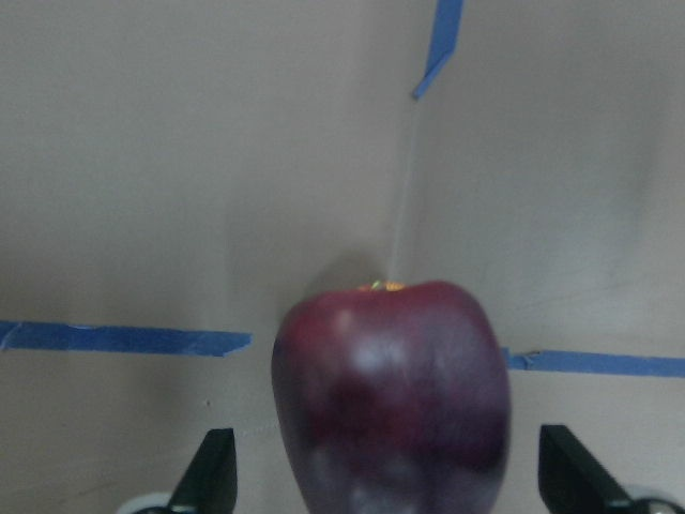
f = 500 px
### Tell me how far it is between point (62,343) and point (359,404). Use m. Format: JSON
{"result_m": 0.107}

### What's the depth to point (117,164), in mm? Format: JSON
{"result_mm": 167}

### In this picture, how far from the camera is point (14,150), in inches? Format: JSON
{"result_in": 6.3}

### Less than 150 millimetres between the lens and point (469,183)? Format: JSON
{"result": false}

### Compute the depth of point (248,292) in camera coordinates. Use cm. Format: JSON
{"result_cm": 18.6}

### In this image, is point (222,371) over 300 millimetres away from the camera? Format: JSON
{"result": false}

